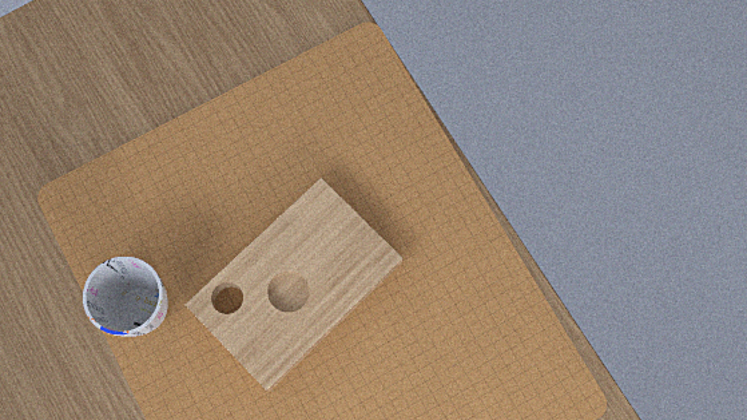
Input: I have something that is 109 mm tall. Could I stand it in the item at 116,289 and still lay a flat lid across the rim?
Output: No
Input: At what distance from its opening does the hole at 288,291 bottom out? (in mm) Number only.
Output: 11
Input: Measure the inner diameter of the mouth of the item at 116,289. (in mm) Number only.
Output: 67
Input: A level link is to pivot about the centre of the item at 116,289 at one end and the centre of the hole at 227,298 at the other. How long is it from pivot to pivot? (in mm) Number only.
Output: 89
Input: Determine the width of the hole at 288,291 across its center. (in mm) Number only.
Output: 42
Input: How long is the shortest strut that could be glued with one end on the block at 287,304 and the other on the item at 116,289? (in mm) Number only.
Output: 16
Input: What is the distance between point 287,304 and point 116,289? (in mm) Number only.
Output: 169
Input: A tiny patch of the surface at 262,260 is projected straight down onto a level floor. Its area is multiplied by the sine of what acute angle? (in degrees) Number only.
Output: 90
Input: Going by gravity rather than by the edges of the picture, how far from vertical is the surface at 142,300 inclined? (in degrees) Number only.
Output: 90
